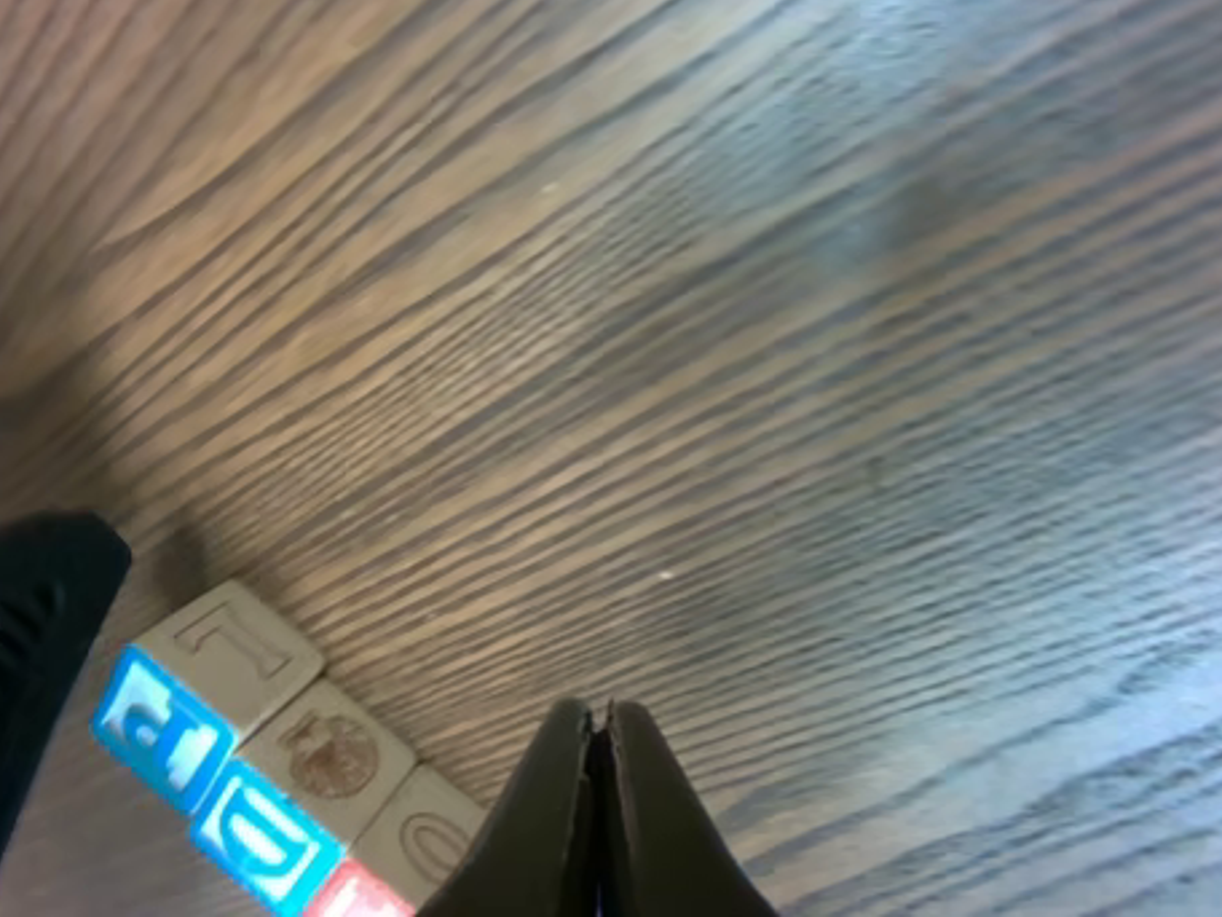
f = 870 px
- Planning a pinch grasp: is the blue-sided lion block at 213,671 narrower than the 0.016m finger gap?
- No.
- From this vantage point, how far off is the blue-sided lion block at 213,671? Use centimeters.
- Around 17.8cm.
